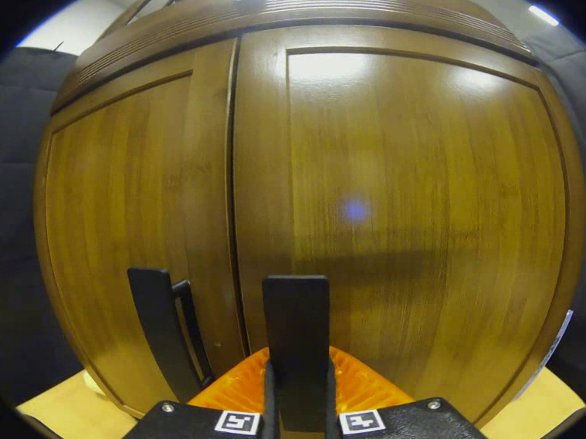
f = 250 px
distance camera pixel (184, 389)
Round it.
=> About 12 centimeters
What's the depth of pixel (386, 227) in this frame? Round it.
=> About 14 centimeters
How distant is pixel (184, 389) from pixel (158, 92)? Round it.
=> About 25 centimeters
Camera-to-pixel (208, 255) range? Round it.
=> About 15 centimeters
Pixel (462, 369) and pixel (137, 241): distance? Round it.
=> About 29 centimeters
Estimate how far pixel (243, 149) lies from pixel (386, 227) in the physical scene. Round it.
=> About 10 centimeters
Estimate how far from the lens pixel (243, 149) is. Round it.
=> About 15 centimeters
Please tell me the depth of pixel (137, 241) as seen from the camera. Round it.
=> About 16 centimeters
